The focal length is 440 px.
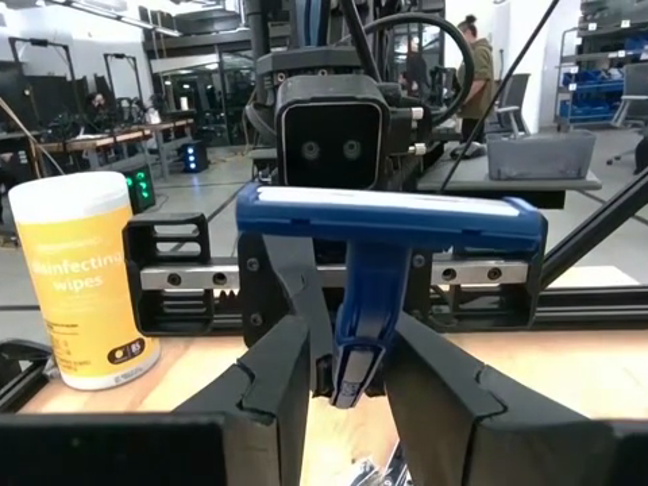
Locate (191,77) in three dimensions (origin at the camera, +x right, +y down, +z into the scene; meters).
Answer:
(-1.627, -2.020, 5.272)

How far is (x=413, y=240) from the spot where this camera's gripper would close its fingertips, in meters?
0.055

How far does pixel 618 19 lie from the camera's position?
16.683 feet

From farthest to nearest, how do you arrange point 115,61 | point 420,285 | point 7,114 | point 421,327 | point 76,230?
1. point 115,61
2. point 7,114
3. point 76,230
4. point 420,285
5. point 421,327

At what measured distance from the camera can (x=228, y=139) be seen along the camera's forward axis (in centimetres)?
557.9

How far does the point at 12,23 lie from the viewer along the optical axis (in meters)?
4.470

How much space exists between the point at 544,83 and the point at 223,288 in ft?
20.064

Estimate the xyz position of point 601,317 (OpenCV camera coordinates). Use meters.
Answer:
(0.309, 0.084, 0.498)

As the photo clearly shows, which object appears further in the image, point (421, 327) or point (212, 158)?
point (212, 158)

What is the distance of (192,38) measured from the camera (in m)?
5.248

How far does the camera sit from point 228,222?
378.5 centimetres

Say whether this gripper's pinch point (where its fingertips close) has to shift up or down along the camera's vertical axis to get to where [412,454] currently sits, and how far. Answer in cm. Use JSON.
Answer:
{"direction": "down", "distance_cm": 2.1}

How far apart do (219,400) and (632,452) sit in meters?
0.047

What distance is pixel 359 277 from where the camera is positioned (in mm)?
69

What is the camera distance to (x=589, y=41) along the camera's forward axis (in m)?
5.194

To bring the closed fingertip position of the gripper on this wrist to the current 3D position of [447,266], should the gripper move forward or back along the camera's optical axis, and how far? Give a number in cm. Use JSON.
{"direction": "forward", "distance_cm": 7.9}

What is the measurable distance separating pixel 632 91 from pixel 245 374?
221.07 inches

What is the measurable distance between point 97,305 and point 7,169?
448.6 centimetres

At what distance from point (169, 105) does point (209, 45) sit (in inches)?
35.11

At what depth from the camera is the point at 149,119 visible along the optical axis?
16.989 feet

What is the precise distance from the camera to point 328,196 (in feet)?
0.200

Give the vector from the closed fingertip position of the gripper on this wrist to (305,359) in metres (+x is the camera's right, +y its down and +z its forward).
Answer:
(-0.008, 0.002, -0.027)

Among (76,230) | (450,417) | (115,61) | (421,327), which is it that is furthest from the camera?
(115,61)

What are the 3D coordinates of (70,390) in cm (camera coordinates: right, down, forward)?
(-26.7, 15.6, 44.3)

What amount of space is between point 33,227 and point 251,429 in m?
0.430

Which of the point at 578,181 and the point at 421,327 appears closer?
the point at 421,327

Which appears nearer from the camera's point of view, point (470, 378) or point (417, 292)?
point (470, 378)
